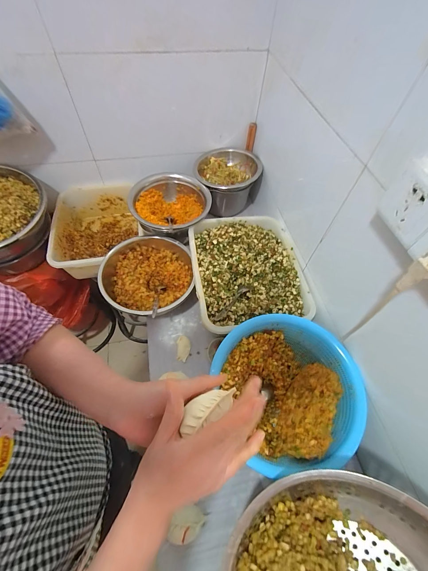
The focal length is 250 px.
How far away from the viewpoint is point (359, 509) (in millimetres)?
448

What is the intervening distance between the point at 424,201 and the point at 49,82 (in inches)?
38.93

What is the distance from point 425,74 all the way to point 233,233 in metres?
0.494

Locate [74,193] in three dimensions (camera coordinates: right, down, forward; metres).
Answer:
(-0.566, -0.373, 1.019)

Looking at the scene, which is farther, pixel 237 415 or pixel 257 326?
pixel 257 326

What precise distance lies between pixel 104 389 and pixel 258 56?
0.958 metres

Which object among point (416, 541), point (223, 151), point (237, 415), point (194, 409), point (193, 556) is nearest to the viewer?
point (237, 415)

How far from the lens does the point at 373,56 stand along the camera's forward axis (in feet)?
2.555

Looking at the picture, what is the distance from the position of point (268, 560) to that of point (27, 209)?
1.078 m

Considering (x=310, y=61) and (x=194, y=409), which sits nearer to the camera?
(x=194, y=409)

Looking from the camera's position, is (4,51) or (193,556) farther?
(4,51)

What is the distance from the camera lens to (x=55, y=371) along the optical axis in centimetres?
32.4

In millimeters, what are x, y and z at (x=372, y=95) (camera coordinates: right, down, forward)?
(578, -693, 916)

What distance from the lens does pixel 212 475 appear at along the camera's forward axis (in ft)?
0.804

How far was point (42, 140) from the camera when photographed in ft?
2.824

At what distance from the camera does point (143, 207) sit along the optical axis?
2.699 ft

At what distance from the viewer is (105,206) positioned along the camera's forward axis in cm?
106.9

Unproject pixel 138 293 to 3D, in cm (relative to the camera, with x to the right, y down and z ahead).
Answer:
(-21.2, 2.3, 70.9)

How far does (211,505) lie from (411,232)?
25.22 inches

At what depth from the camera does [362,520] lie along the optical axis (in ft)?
1.455

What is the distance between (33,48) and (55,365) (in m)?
0.863

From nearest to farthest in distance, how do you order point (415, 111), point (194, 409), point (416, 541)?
point (194, 409), point (415, 111), point (416, 541)

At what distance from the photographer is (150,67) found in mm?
751
